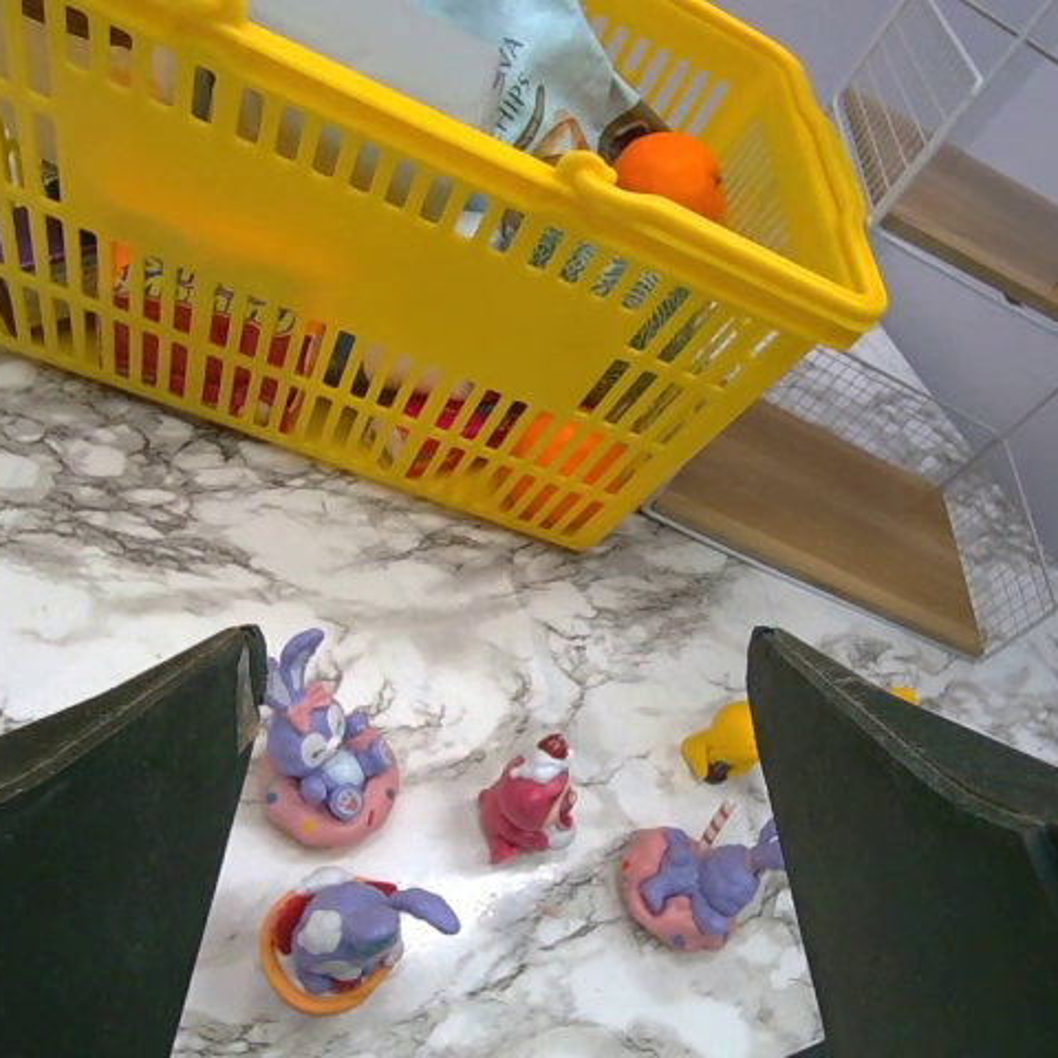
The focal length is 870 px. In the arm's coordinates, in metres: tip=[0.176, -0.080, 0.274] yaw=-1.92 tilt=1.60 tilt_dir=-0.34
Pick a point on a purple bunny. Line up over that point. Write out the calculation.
Purple bunny: at (349, 924)
Where the gripper would land: (267, 977)
Error right in the image ≈ 0.019 m
Error up in the image ≈ 0.010 m
Image right, in the arm's axes = (cos(yaw), sin(yaw)) = (cos(-1.92), sin(-1.92)) = (-0.342, -0.940)
Image up, in the arm's axes = (-sin(yaw), cos(yaw)) = (0.940, -0.342)
Move = error right · image right + error up · image up = 0.019 · (-0.342, -0.940) + 0.010 · (0.940, -0.342) = (0.003, -0.021) m
Target = tip + move = (0.176, -0.080) + (0.003, -0.021) = (0.179, -0.101) m
Length of the move = √(0.003² + (-0.021)²) = 0.021 m
Already lined up (within 0.02 m)? 0.021 ≥ 0.02, so no
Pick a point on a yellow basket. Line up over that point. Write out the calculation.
Yellow basket: at (173, 208)
Where the gripper would land: (267, 977)
Error right in the image ≈ -0.115 m
Error up in the image ≈ 0.268 m
Image right, in the arm's axes = (cos(yaw), sin(yaw)) = (cos(-1.92), sin(-1.92)) = (-0.342, -0.940)
Image up, in the arm's axes = (-sin(yaw), cos(yaw)) = (0.940, -0.342)
Move = error right · image right + error up · image up = -0.115 · (-0.342, -0.940) + 0.268 · (0.940, -0.342) = (0.291, 0.016) m
Target = tip + move = (0.176, -0.080) + (0.291, 0.016) = (0.467, -0.064) m
Length of the move = √(0.291² + 0.016²) = 0.291 m
Already lined up (within 0.02 m)? 0.291 ≥ 0.02, so no
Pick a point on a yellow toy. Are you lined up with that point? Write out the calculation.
Yellow toy: at (721, 750)
Where the gripper would land: (267, 977)
Error right in the image ≈ 0.219 m
Error up in the image ≈ 0.139 m
Image right, in the arm's axes = (cos(yaw), sin(yaw)) = (cos(-1.92), sin(-1.92)) = (-0.342, -0.940)
Image up, in the arm's axes = (-sin(yaw), cos(yaw)) = (0.940, -0.342)
Move = error right · image right + error up · image up = 0.219 · (-0.342, -0.940) + 0.139 · (0.940, -0.342) = (0.056, -0.253) m
Target = tip + move = (0.176, -0.080) + (0.056, -0.253) = (0.232, -0.333) m
Length of the move = √(0.056² + (-0.253)²) = 0.259 m
Lined up (within 0.02 m)? 0.259 ≥ 0.02, so no
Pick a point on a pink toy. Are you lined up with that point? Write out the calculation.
Pink toy: at (525, 810)
Where the gripper would land: (267, 977)
Error right in the image ≈ 0.097 m
Error up in the image ≈ 0.078 m
Image right, in the arm's axes = (cos(yaw), sin(yaw)) = (cos(-1.92), sin(-1.92)) = (-0.342, -0.940)
Image up, in the arm's axes = (-sin(yaw), cos(yaw)) = (0.940, -0.342)
Move = error right · image right + error up · image up = 0.097 · (-0.342, -0.940) + 0.078 · (0.940, -0.342) = (0.040, -0.118) m
Target = tip + move = (0.176, -0.080) + (0.040, -0.118) = (0.216, -0.198) m
Length of the move = √(0.040² + (-0.118)²) = 0.125 m
Lined up (within 0.02 m)? 0.125 ≥ 0.02, so no
